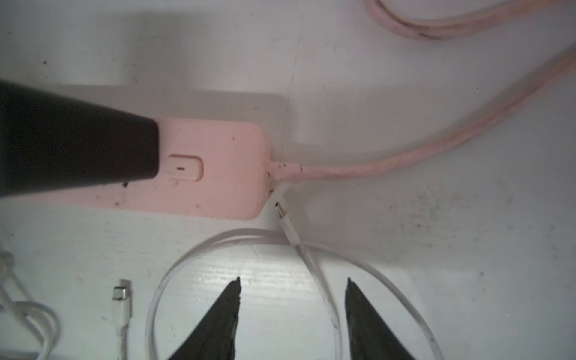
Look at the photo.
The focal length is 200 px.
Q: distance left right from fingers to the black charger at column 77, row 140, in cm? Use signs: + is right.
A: -6.4
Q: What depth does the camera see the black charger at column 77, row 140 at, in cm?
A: 6.0
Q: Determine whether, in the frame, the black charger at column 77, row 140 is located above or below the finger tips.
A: above
